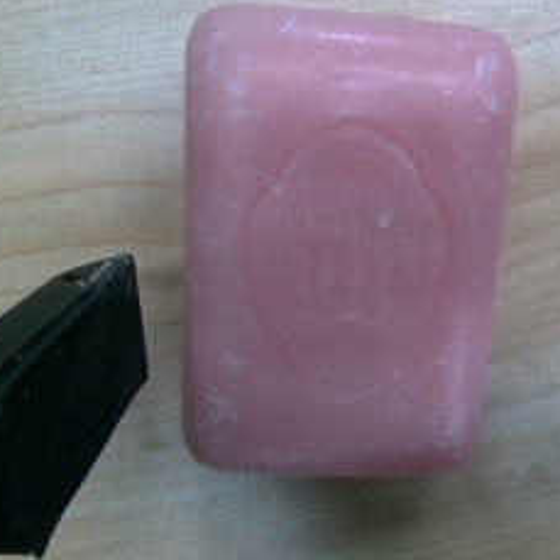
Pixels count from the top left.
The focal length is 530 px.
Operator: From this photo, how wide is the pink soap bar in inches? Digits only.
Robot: 1.9
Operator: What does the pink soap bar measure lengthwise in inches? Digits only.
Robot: 2.9
